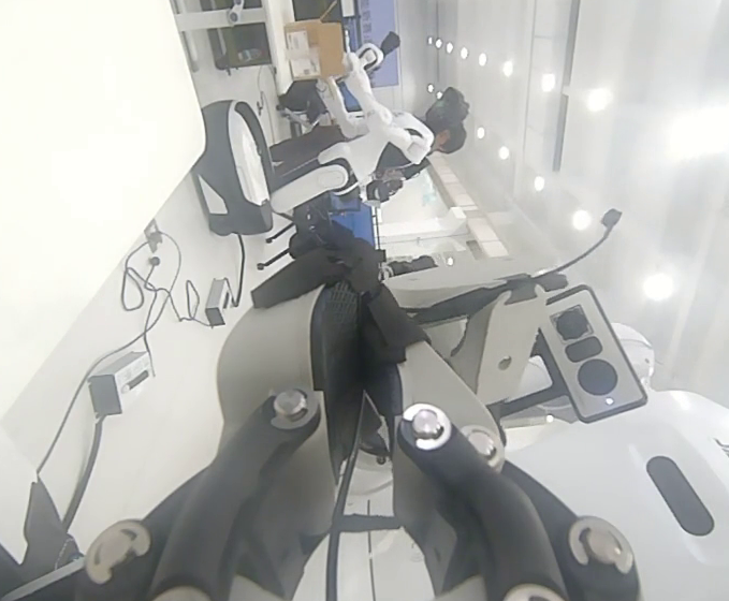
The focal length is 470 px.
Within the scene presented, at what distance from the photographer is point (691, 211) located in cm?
427.7

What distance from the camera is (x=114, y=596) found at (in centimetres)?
7.1

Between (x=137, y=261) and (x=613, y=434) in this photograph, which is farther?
(x=137, y=261)

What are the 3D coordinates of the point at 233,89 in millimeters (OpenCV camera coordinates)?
(-861, -1393, 3186)

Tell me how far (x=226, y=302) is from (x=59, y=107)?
2.371 meters

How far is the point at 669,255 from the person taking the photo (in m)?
4.560

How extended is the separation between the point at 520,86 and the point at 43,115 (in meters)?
6.746

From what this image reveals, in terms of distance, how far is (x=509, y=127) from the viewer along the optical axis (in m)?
6.489

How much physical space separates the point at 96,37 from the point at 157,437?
1.651 metres

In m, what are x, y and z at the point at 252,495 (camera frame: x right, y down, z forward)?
(-0.019, 0.033, 0.082)

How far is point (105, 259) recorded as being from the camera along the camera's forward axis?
1.493ft

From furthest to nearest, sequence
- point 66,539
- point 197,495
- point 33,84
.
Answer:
point 66,539 > point 33,84 > point 197,495

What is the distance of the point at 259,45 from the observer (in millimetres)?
2759

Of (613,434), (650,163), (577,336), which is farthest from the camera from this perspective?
(650,163)

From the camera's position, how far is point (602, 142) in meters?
5.116

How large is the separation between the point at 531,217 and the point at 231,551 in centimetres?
668.1

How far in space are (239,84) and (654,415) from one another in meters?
3.453

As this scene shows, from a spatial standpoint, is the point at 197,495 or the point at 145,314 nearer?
the point at 197,495

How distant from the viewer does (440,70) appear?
688.2 centimetres

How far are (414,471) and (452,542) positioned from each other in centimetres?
1.3

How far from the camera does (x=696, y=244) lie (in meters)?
4.289

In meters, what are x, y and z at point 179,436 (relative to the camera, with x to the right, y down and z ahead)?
(-0.778, 0.576, 2.035)

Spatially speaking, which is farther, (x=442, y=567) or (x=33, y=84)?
(x=33, y=84)
